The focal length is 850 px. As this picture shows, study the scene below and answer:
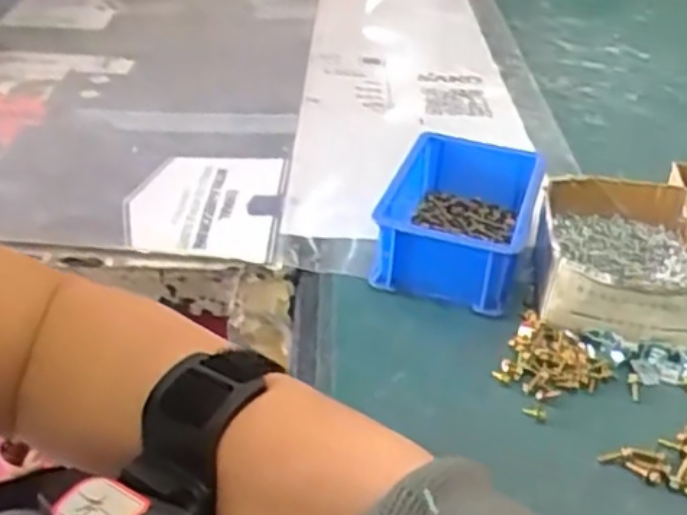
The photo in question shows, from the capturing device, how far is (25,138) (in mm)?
730

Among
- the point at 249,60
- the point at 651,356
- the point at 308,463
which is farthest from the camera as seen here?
the point at 249,60

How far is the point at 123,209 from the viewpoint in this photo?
0.631 meters

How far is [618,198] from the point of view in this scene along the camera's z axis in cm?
59.4

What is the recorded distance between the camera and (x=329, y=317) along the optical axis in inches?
21.44

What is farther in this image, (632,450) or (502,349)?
(502,349)

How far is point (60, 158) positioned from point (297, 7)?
0.446 meters

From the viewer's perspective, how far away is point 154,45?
94.4 centimetres

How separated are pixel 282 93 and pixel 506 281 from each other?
1.223ft

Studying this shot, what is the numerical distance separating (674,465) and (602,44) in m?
0.687

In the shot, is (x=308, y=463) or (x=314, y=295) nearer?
(x=308, y=463)

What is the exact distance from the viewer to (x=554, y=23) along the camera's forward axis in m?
1.083

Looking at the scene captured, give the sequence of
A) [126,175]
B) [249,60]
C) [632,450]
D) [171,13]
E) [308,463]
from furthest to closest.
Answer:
1. [171,13]
2. [249,60]
3. [126,175]
4. [632,450]
5. [308,463]

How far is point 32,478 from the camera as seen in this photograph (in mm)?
942

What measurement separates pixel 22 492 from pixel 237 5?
2.083 feet

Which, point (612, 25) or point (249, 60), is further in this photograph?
point (612, 25)

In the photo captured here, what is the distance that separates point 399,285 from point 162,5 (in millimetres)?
659

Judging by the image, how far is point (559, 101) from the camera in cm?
85.4

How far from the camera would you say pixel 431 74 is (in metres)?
0.880

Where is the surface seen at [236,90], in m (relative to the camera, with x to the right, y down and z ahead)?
(-0.106, -0.165, 0.839)

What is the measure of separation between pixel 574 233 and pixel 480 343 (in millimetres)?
124

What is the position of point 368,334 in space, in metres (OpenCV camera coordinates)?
(0.016, 0.049, 0.534)

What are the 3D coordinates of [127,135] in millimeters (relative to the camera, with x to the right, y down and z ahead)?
(-187, -106, 739)
